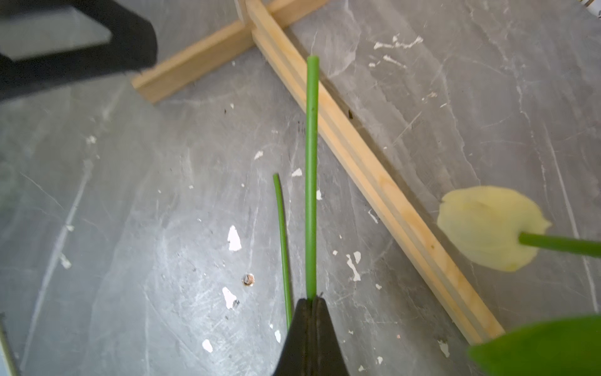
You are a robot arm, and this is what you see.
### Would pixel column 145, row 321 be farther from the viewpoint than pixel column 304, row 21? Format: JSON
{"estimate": false}

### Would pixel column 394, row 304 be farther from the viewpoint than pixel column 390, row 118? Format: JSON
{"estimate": false}

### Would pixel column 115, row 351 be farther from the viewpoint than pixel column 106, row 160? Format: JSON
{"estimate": false}

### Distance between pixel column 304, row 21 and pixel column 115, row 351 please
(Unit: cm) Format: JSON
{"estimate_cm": 35.9}

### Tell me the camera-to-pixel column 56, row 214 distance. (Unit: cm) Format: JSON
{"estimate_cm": 19.7}

